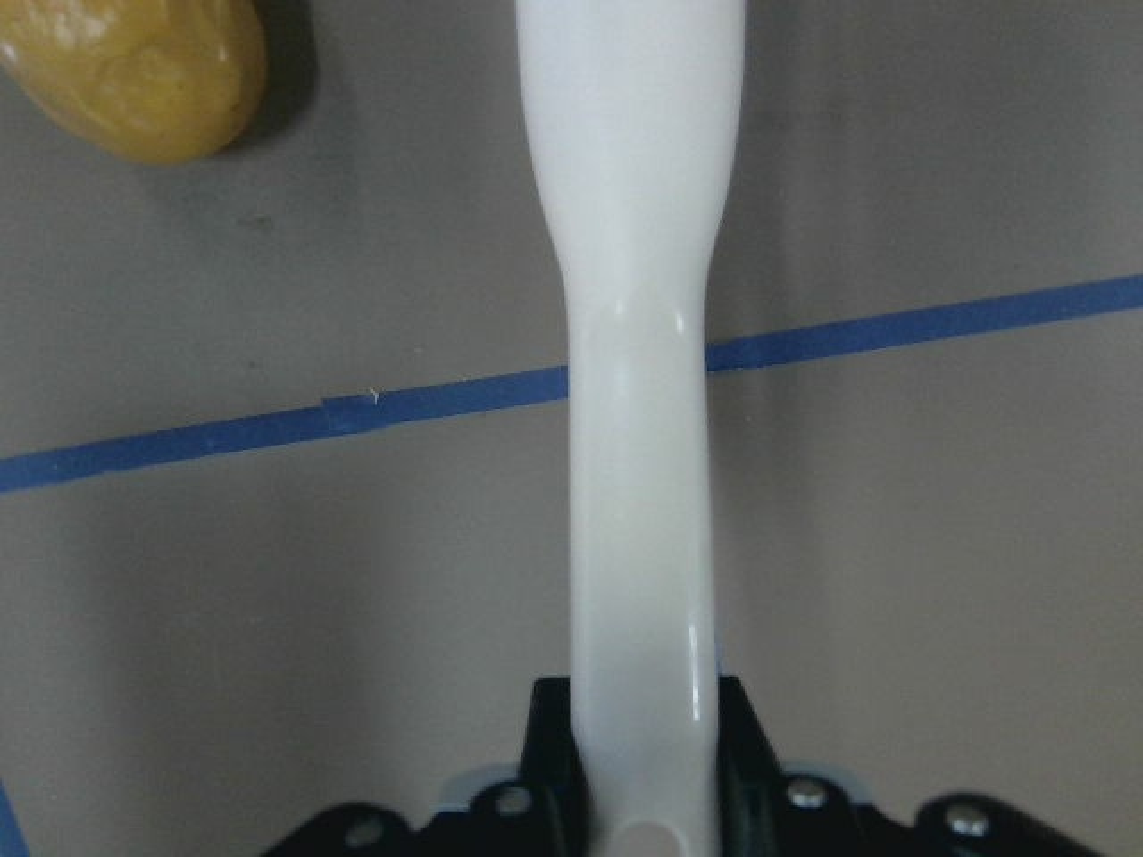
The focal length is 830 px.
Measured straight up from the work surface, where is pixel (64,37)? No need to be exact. 5 centimetres
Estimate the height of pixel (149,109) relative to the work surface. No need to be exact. 4 centimetres
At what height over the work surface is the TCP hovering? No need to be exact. 10 centimetres
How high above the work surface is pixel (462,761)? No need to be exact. 0 centimetres
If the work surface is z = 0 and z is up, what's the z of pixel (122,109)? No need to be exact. 4 centimetres
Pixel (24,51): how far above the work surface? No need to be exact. 4 centimetres
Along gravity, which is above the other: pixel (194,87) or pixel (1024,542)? Pixel (194,87)
